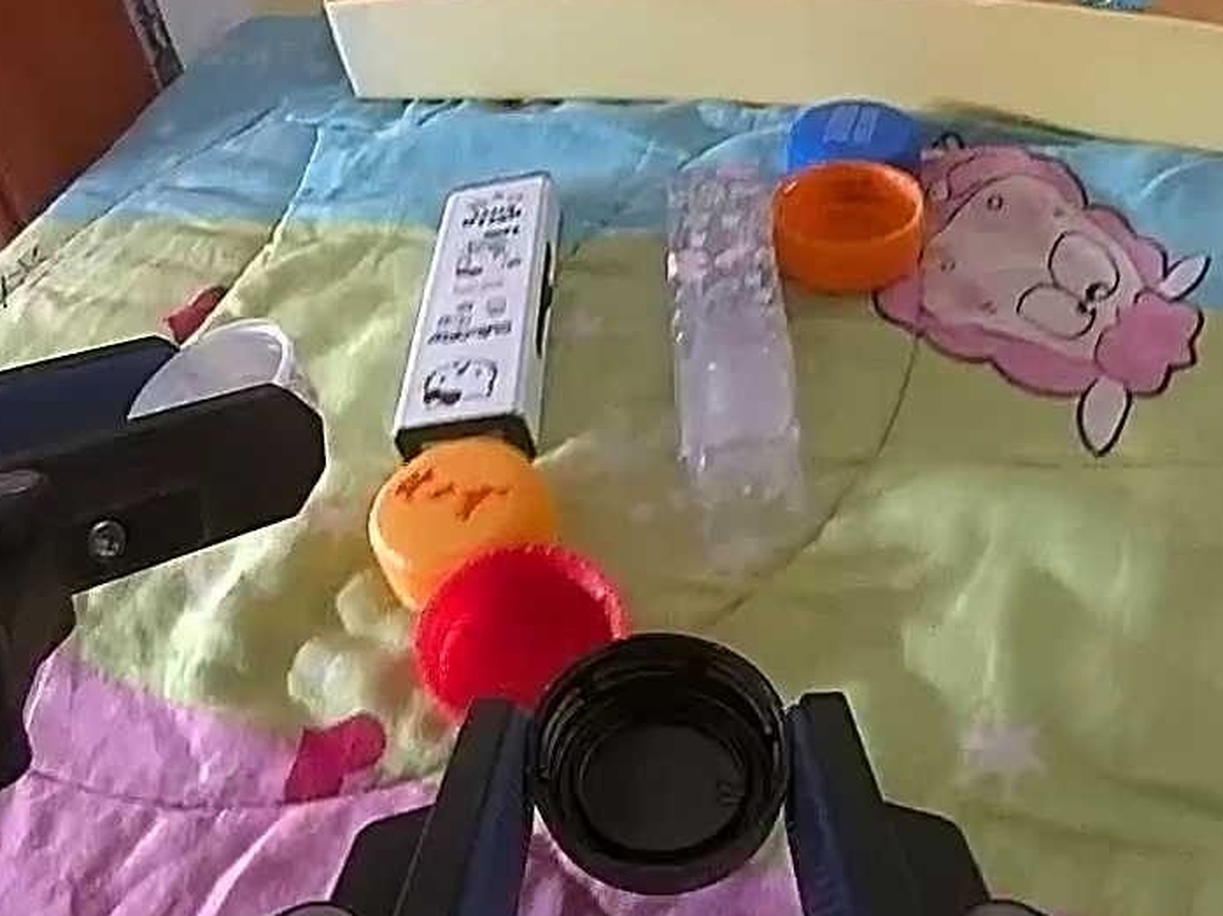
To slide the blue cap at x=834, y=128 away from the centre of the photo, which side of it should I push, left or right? left
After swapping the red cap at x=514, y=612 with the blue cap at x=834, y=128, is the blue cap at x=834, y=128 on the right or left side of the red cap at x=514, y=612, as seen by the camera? left
